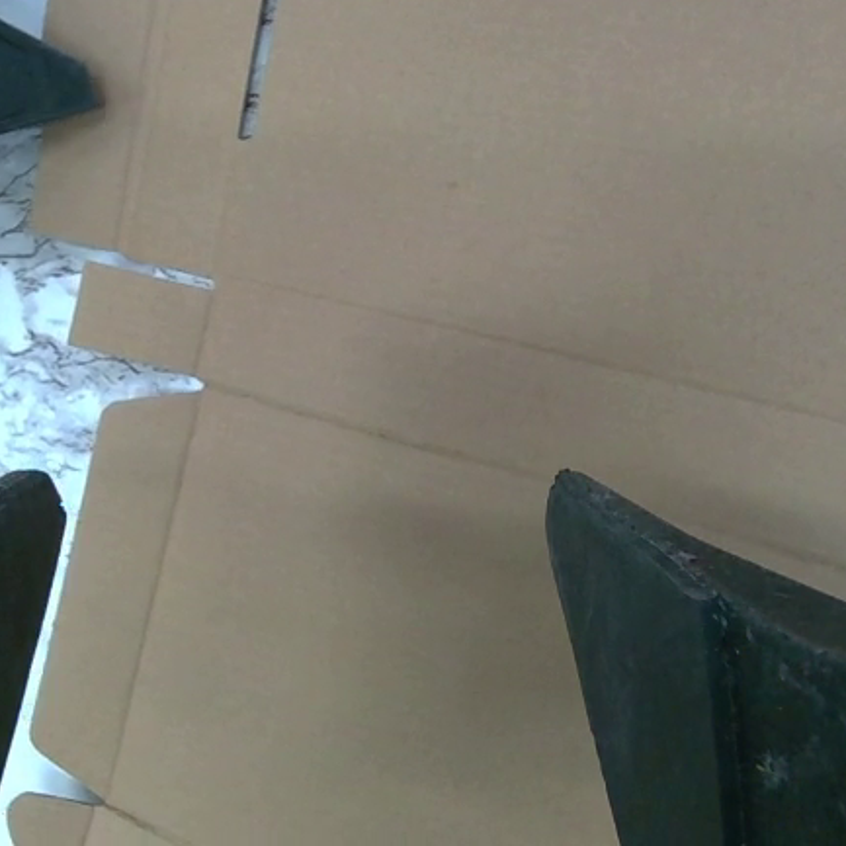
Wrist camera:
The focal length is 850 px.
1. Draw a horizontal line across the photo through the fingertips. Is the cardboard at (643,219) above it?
Yes.
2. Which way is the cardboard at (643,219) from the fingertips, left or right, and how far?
0.080 m right.
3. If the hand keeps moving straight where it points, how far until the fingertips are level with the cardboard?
Approximately 0.076 m.
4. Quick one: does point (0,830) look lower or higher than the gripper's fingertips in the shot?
Lower.
